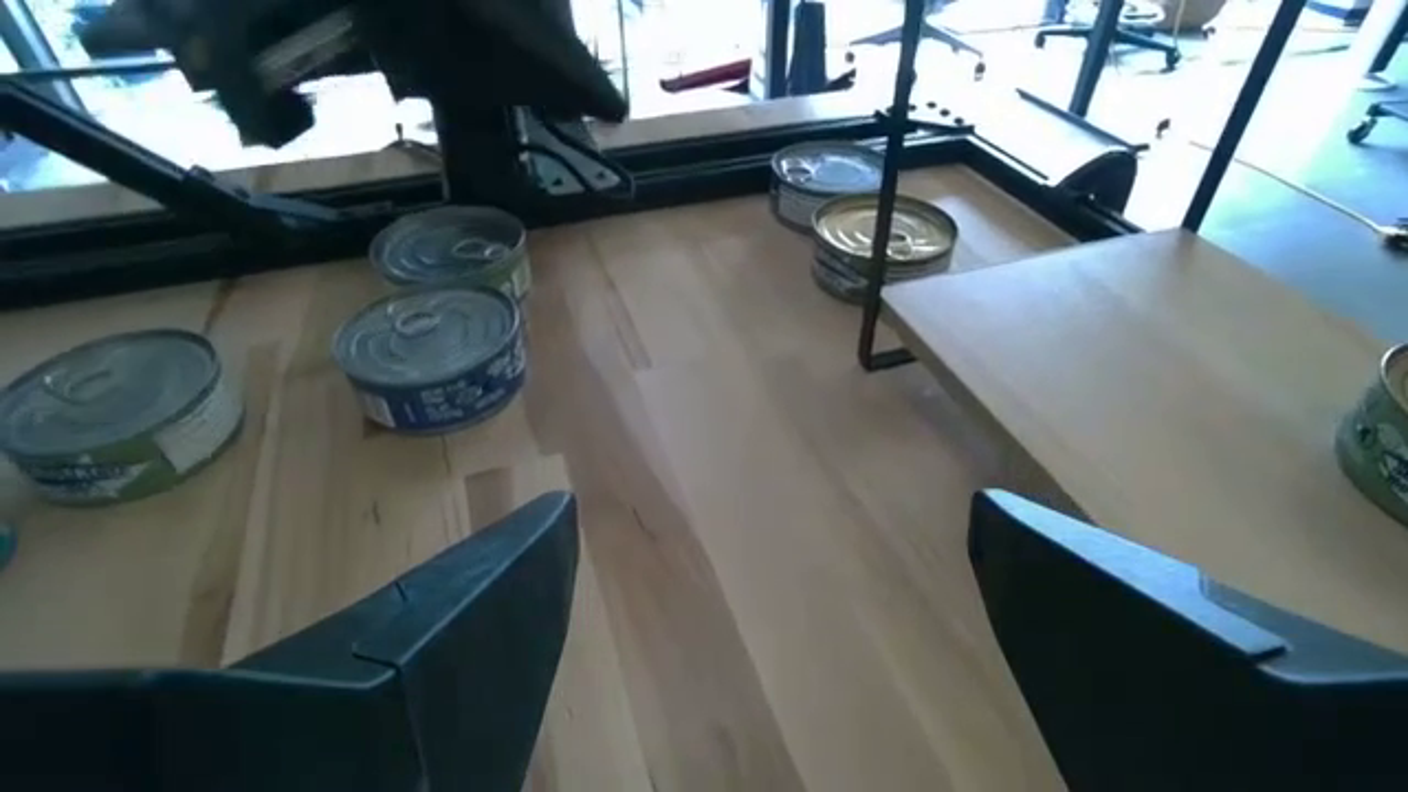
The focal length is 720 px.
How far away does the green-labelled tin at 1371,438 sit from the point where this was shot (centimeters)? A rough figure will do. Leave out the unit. 24
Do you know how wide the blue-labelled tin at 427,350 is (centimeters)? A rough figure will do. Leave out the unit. 8
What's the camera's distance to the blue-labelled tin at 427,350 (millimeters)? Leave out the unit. 334
